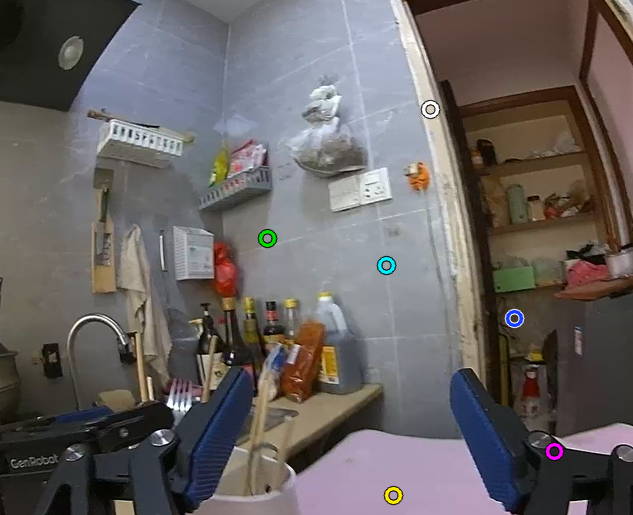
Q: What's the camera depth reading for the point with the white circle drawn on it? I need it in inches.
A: Around 29 inches
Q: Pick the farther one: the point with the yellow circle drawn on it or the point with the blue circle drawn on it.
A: The point with the blue circle drawn on it
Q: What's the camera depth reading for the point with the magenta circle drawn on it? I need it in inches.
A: Around 2 inches
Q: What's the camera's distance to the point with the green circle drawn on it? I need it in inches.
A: Around 40 inches
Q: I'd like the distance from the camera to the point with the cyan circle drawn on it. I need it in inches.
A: Around 31 inches
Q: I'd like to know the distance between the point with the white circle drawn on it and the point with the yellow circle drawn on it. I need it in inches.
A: Around 32 inches
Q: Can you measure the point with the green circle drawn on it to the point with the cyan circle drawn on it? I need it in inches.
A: Around 16 inches
